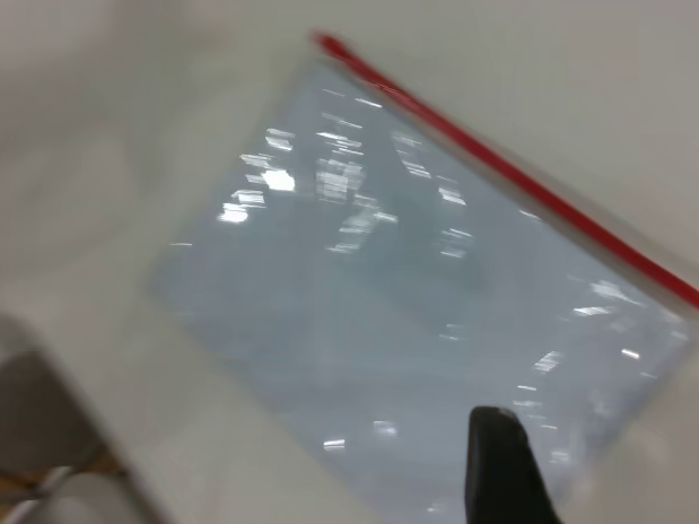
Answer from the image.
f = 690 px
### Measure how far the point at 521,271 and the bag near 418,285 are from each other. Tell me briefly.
About 6.5 centimeters.

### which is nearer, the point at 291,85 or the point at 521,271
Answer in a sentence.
The point at 521,271 is closest.

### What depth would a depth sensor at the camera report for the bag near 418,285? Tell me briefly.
44.5 centimeters from the camera.

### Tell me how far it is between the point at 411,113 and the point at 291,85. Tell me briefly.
roughly 9.3 centimeters

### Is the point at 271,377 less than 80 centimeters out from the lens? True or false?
true

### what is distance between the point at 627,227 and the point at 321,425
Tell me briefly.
About 22.7 centimeters, straight-line.

